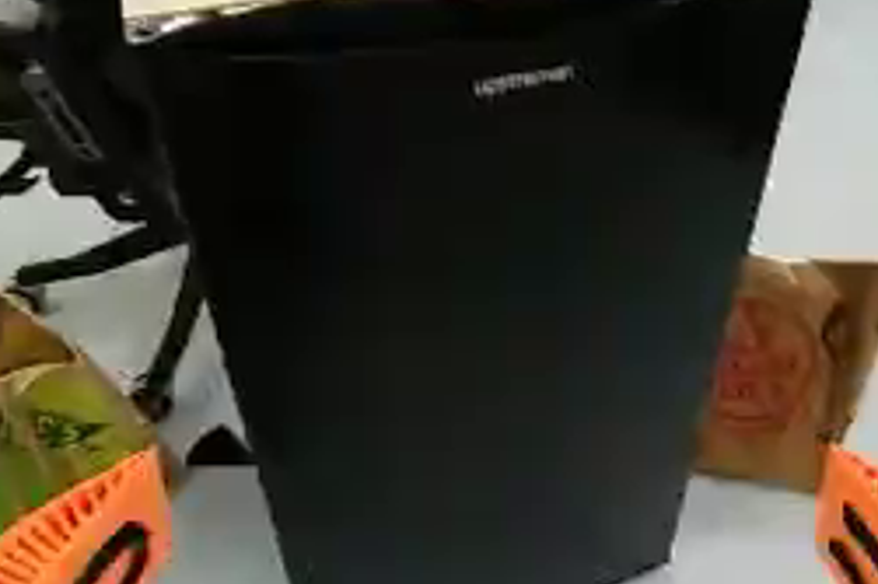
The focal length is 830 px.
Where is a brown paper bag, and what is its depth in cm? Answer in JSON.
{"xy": [806, 333], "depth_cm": 108.2}
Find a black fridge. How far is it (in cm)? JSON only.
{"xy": [470, 169], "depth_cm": 57.5}
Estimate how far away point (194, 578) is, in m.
1.080
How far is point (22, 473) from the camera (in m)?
1.009
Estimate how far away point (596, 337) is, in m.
0.738
